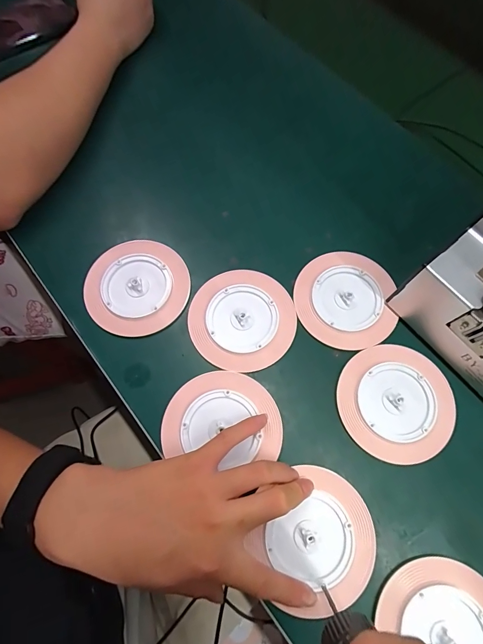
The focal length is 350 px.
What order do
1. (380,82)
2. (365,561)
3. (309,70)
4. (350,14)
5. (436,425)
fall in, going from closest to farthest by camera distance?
(365,561)
(436,425)
(309,70)
(350,14)
(380,82)

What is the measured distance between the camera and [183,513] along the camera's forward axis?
0.228 meters

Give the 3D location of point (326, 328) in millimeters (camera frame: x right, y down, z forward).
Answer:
(81, 6, 330)

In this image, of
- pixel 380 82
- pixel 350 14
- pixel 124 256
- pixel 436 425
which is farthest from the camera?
pixel 380 82

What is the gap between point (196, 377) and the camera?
1.031ft

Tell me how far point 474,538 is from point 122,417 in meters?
0.434

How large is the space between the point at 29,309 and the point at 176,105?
370mm

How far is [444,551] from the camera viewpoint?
10.65 inches

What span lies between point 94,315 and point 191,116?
32.7cm

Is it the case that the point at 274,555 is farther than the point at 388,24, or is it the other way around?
the point at 388,24

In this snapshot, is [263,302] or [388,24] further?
[388,24]

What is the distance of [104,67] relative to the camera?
1.383 ft

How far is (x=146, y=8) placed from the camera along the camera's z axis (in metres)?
0.427

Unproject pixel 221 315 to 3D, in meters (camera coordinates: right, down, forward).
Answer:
(-0.020, -0.006, 0.333)

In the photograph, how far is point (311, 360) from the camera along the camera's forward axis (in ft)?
1.056

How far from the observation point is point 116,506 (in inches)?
8.69

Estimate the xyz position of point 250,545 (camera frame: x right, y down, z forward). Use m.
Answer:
(0.007, 0.170, 0.262)

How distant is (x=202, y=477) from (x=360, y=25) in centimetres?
93.9

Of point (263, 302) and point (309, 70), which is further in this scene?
point (309, 70)

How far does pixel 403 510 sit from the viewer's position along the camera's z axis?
0.928ft

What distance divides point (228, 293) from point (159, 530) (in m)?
0.205

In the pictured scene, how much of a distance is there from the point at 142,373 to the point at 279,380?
125 millimetres

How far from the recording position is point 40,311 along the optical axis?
1.763ft
